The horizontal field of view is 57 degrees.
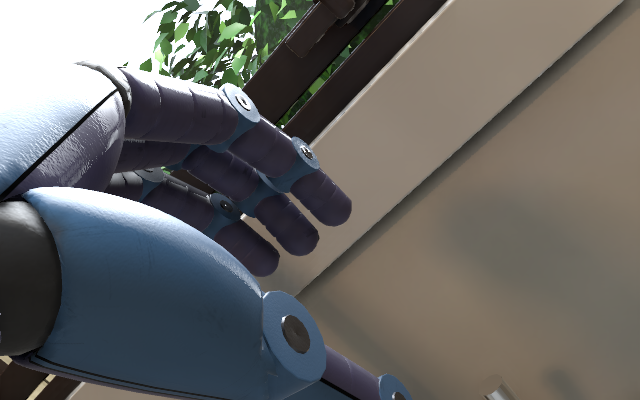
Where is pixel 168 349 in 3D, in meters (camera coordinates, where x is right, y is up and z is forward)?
(-0.024, -0.024, 0.093)

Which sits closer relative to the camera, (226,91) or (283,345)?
(283,345)

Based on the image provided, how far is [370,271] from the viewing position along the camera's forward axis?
38.2cm

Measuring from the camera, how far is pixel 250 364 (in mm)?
107

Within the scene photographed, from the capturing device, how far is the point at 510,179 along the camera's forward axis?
0.34 metres

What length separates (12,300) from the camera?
0.08 meters

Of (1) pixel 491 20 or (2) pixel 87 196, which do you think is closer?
(2) pixel 87 196

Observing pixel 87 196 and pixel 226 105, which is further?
pixel 226 105

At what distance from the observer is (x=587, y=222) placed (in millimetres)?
343

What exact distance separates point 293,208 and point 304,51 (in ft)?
0.53

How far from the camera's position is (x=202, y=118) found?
160 mm

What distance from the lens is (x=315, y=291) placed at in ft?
1.30

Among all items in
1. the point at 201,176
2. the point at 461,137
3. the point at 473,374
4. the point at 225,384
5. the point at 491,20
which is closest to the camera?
the point at 225,384

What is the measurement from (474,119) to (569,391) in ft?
0.65

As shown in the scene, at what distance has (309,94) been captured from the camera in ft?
12.45

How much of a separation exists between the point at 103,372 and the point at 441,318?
319 millimetres

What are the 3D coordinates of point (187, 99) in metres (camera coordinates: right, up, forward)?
(-0.034, 0.026, 0.153)

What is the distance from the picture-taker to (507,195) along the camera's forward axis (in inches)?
13.62

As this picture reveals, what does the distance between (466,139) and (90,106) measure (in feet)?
0.81

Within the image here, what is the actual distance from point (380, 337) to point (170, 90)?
0.950ft

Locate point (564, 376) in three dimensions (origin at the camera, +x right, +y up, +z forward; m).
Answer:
(0.158, -0.114, 0.382)

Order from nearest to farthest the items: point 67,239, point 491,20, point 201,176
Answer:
point 67,239 < point 201,176 < point 491,20

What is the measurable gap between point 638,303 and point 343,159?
198 millimetres
